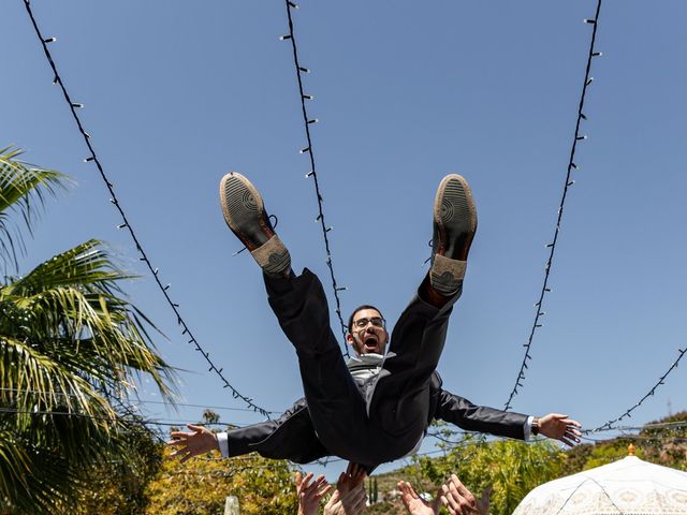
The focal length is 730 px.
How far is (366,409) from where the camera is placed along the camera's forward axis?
137 inches

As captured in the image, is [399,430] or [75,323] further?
[75,323]

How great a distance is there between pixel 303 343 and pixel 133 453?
11.2ft

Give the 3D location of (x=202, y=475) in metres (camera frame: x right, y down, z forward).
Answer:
(-2.42, 3.75, 12.59)

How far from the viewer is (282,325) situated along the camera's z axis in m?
3.10

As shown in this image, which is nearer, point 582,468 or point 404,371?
point 404,371

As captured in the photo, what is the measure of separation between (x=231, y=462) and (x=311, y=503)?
989 cm

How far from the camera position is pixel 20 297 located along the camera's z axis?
580cm

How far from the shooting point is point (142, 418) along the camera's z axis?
5762 millimetres

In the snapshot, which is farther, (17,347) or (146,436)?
(146,436)

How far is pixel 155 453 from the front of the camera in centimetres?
962

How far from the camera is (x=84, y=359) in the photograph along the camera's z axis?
5.73 m

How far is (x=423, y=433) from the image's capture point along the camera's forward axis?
3.78 m

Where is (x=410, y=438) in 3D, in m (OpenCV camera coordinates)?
(0.33, 0.88, 3.57)

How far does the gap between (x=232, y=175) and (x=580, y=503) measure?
2756 millimetres

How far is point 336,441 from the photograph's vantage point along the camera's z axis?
3.47 m

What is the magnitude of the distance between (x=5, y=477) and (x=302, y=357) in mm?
3012

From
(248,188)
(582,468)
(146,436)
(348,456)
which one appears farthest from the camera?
(582,468)

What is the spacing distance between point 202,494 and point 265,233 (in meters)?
10.4

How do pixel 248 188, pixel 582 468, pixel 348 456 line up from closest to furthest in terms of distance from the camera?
pixel 248 188, pixel 348 456, pixel 582 468

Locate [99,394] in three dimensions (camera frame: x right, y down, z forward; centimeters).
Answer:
(-182, 102, 548)

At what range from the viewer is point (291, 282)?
3.00m

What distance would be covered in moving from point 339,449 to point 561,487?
168cm
